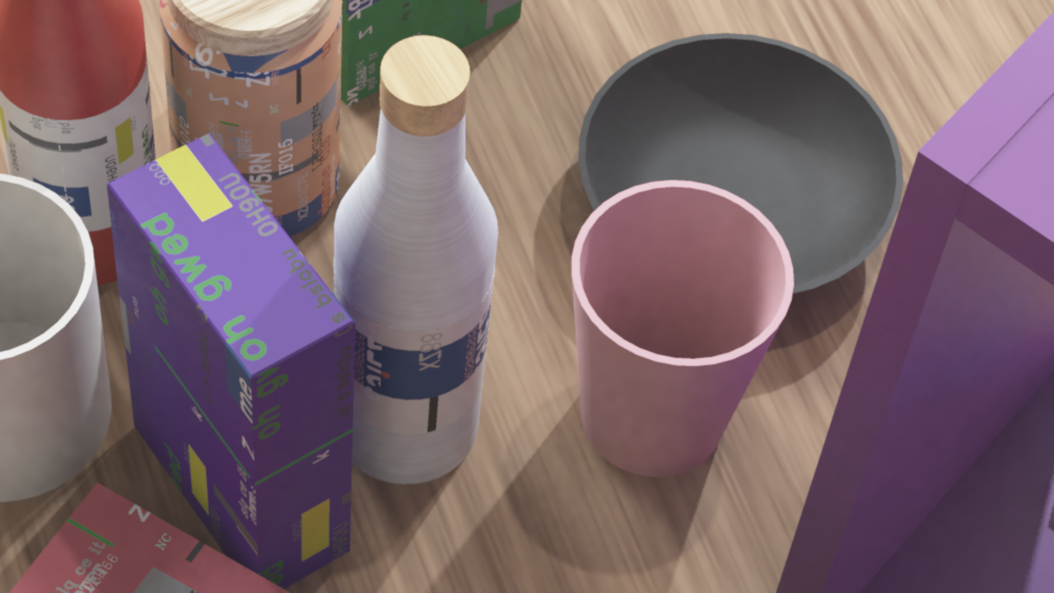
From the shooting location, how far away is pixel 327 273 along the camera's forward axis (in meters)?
1.109

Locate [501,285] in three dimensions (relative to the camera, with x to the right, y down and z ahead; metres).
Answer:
(-0.011, -0.005, 1.112)

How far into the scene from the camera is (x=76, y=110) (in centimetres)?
99.8

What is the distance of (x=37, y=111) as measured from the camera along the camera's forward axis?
1000 millimetres

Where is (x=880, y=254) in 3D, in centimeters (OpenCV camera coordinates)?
(15.4, -1.8, 113.5)

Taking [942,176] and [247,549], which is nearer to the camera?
[942,176]

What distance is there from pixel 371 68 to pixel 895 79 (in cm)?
24.0

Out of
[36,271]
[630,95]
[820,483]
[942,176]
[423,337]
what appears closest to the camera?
[942,176]

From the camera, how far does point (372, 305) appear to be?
3.128 feet

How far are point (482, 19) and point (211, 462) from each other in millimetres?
285

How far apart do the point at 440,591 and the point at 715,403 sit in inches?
5.22

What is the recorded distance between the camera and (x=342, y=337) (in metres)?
0.899

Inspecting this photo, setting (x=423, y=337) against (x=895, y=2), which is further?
(x=895, y=2)

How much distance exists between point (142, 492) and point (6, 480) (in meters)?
0.054

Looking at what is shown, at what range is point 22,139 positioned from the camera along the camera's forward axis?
1021 mm

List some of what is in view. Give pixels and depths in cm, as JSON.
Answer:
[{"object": "bowl", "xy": [753, 142], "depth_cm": 115.8}, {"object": "bottle", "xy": [417, 272], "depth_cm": 93.4}]

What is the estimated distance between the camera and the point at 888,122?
46.26 inches

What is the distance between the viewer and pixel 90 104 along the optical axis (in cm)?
99.7
